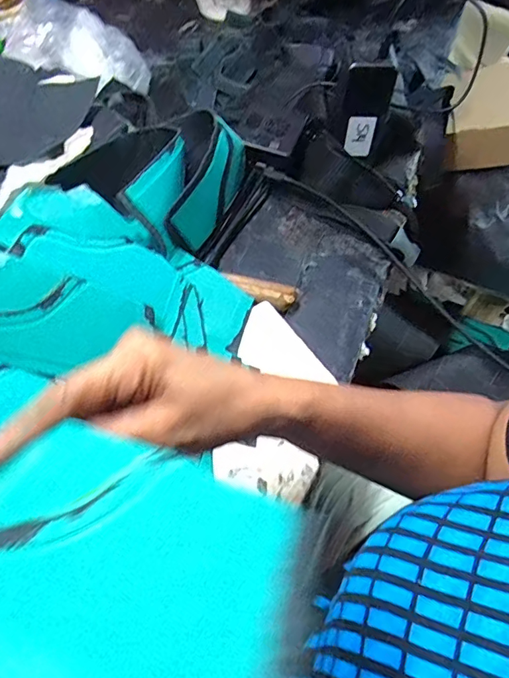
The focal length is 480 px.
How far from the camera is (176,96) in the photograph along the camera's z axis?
0.657 metres

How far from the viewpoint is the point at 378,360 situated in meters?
0.852

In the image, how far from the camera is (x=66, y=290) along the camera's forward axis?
1.256 ft

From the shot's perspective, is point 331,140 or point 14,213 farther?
point 331,140

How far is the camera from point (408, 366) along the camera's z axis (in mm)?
851

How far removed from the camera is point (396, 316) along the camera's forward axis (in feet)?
2.855

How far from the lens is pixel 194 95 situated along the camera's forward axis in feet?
2.164

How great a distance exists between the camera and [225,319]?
1.491 ft

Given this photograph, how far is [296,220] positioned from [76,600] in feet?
1.565

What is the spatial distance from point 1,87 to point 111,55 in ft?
0.555

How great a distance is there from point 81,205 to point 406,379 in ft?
2.018

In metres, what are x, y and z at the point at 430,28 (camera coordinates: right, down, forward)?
(0.279, -0.493, 0.766)

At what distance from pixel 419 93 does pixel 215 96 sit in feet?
0.908

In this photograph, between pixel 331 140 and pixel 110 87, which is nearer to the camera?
pixel 331 140

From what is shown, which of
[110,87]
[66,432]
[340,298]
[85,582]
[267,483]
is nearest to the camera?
[85,582]

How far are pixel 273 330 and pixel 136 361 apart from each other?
0.844 ft

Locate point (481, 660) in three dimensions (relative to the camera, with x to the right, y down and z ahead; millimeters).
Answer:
(83, 117, 176)

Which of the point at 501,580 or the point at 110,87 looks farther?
the point at 110,87

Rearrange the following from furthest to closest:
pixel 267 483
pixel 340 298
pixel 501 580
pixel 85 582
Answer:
pixel 340 298 → pixel 267 483 → pixel 501 580 → pixel 85 582

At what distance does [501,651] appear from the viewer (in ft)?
0.569

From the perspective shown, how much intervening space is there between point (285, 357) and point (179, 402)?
0.243m

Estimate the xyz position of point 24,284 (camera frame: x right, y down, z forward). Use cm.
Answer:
(-17.9, -4.3, 37.6)

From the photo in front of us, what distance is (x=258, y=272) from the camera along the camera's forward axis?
1.698ft
